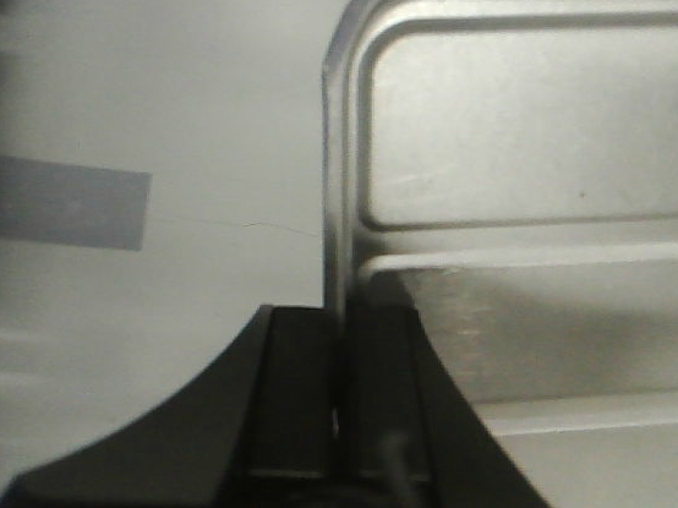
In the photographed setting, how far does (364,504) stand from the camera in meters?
0.07

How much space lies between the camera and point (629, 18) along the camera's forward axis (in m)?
0.13

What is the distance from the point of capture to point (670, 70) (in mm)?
129

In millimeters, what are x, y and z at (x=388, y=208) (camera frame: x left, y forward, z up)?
(-11, 128, 10)

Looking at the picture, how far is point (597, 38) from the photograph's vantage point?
0.13 meters

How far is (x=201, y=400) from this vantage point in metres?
0.08

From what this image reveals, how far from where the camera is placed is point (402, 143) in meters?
0.13

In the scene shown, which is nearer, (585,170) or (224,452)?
(224,452)

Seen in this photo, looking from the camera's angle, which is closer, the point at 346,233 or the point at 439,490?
the point at 439,490

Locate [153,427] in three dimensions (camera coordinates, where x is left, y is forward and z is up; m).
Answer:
(0.022, 0.073, -0.021)

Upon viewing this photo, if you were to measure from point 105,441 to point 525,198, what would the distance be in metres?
0.10

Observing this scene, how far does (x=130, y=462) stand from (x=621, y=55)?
0.12 m

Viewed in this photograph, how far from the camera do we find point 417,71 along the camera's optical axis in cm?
12.3

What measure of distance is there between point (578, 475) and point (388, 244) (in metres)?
0.08

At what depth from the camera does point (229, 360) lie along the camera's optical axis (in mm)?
95

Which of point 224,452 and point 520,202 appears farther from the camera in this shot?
point 520,202

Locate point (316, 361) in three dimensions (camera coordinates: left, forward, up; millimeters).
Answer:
(4, 100, -18)

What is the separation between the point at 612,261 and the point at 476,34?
0.192 feet

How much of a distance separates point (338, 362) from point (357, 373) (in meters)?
0.01

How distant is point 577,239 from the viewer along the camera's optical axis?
0.13 m

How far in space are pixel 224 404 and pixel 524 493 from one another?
3.7cm
